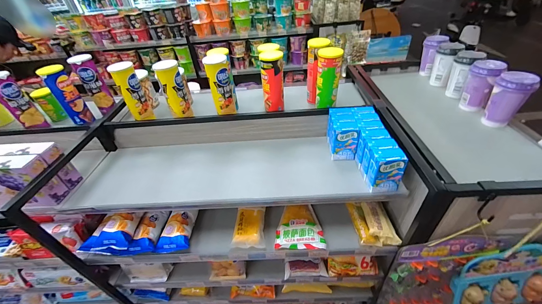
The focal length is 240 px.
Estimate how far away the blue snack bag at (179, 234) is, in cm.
70.1
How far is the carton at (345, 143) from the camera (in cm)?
67.8
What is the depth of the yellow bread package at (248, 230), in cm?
70.2
